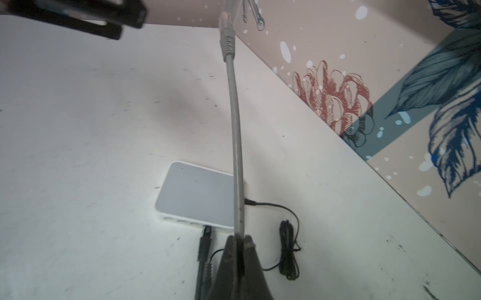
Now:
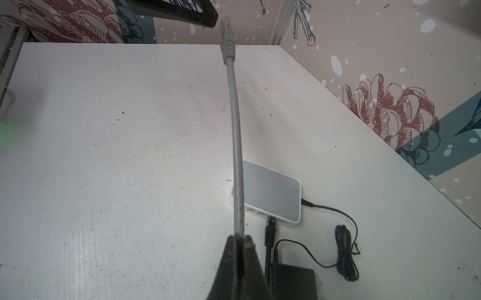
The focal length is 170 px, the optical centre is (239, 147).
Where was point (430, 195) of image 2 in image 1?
[367, 175]
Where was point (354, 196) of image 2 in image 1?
[299, 186]
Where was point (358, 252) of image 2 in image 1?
[298, 248]
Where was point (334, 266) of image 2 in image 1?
[277, 266]
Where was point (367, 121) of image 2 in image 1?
[315, 108]
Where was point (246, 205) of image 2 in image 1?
[174, 216]
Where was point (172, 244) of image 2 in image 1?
[68, 286]
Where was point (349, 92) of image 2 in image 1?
[298, 79]
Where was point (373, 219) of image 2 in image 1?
[317, 207]
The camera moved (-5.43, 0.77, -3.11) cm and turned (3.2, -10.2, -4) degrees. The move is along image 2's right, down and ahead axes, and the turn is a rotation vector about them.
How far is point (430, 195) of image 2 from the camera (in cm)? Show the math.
Same point in image 1: (367, 175)
Lens distortion: small
Without the rotation = (367, 175) rotated by (-3.2, 10.2, 4) degrees = (422, 203)
Disparity in x = 422 - 430 = -8 px, too small to triangulate
Depth by eye ≈ 34.9 cm
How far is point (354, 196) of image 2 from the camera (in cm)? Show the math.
Same point in image 1: (299, 186)
Lens distortion: small
Without the rotation = (299, 186) rotated by (-3.2, 10.2, 4) degrees = (333, 206)
Disparity in x = 333 - 354 = -21 px
Pixels from centre = 333 - 239 = 94 px
Depth = (focal length · move right - pixels from centre · move ahead) / disparity = (170 · (-5.43) - 94 · (-3.11)) / (-21) = (-923.1 - (-292.34)) / (-21) = -630.76 / (-21) = 30.0 cm
